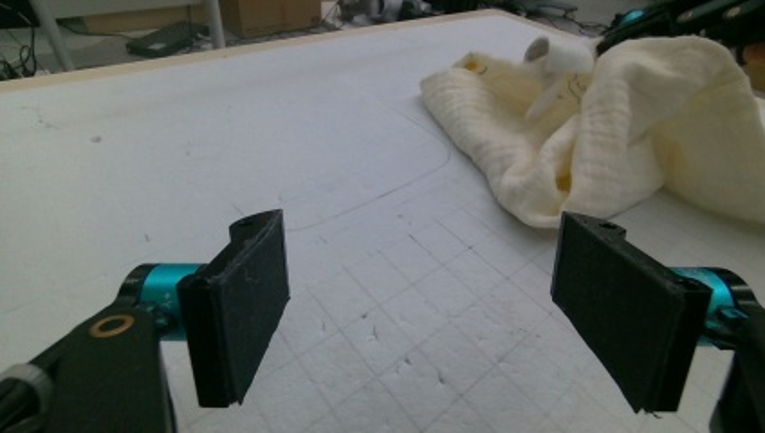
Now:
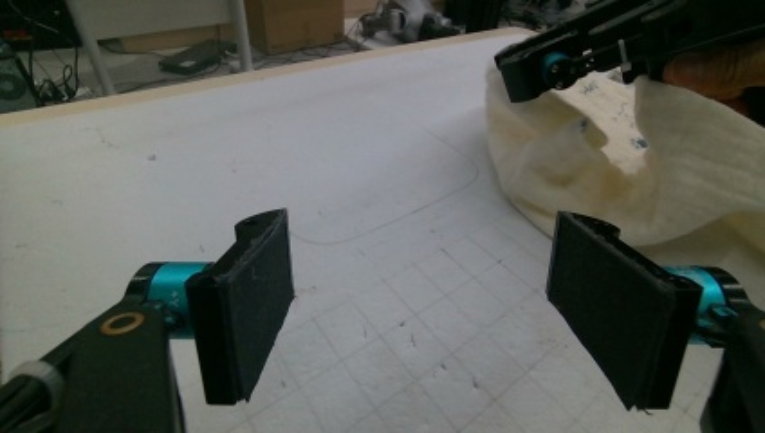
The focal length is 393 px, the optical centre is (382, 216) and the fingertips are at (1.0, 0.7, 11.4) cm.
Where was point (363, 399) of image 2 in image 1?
[318, 399]
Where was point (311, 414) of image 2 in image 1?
[259, 417]
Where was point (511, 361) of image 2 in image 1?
[479, 353]
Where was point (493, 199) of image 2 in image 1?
[465, 183]
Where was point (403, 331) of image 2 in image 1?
[365, 323]
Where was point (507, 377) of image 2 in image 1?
[475, 371]
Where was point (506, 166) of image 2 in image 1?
[484, 154]
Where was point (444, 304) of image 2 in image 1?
[410, 293]
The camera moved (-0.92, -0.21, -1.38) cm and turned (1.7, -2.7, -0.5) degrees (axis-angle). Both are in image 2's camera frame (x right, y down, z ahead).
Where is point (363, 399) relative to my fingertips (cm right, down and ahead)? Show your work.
Same point in image 1: (318, 399)
Lens distortion: small
Corrected for the turn = (318, 399) rotated by (-1.7, 2.7, 0.5) degrees = (334, 412)
Parallax in x = 334 - 363 = -29 px
Pixels from centre = 334 - 382 = -48 px
Depth = (focal length * move right - pixels from centre * move ahead) / parallax = (393 * (-0.92) - (-48) * (-1.38)) / (-29) = (-361.56 - 66.24) / (-29) = -427.8 / (-29) = 14.8 cm
Right of the camera = (x - centre x) * depth / focal length = (363 - 382) * 14.8 / 393 = -0.7 cm
Down from the camera = (y - centre y) * depth / focal length = (399 - 216) * 14.8 / 393 = 6.9 cm
From the fingertips = (right, down, depth) - fingertips = (-0.7, 6.9, 14.8) - (1.0, 0.7, 11.4) = (-1.7, 6.2, 3.4) cm
Between the fingers? no
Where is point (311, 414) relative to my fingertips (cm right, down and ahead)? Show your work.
Same point in image 1: (259, 417)
Lens distortion: small
Corrected for the turn = (259, 417) rotated by (-1.7, 2.7, 0.5) degrees = (276, 428)
Parallax in x = 276 - 311 = -35 px
Pixels from centre = 276 - 382 = -106 px
Depth = (focal length * move right - pixels from centre * move ahead) / parallax = (393 * (-0.92) - (-106) * (-1.38)) / (-35) = (-361.56 - 146.28) / (-35) = -507.84 / (-35) = 14.5 cm
Right of the camera = (x - centre x) * depth / focal length = (311 - 382) * 14.5 / 393 = -2.6 cm
Down from the camera = (y - centre y) * depth / focal length = (414 - 216) * 14.5 / 393 = 7.3 cm
From the fingertips = (right, down, depth) - fingertips = (-2.6, 7.3, 14.5) - (1.0, 0.7, 11.4) = (-3.6, 6.6, 3.1) cm
Between the fingers? no
